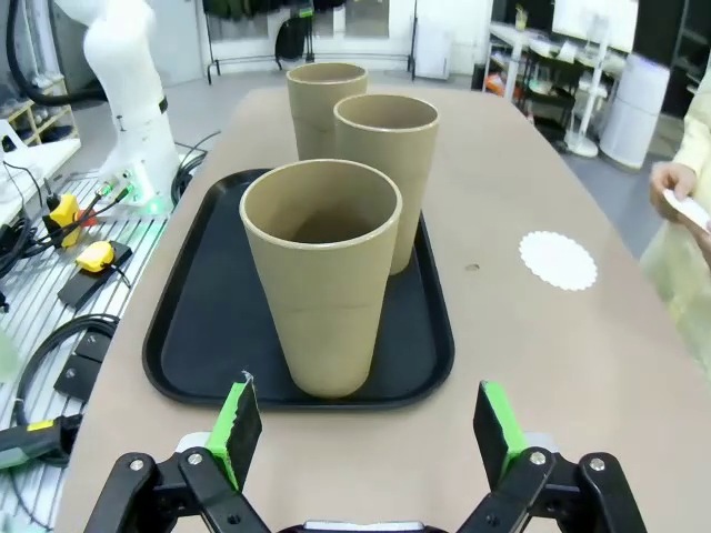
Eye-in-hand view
Looking at this photo, is the spot at pixel <247, 420> farther from the camera than the spot at pixel <592, 41>?
Answer: Nope
From the camera, how far is the spot at pixel <593, 47>? Round it.
Answer: Estimated at 234 cm.
What's the range from the camera to the spot at pixel <140, 91>? Round it.
Answer: I'd estimate 59 cm.
Estimate the distance between the camera and the spot at pixel <364, 27>. Round it.
Answer: Somewhere near 339 cm.
What's the distance from my viewpoint to the spot at pixel <126, 368>? Round it.
Answer: 31 cm.
The spot at pixel <442, 359> — depth? Round it.
Answer: About 32 cm from the camera.
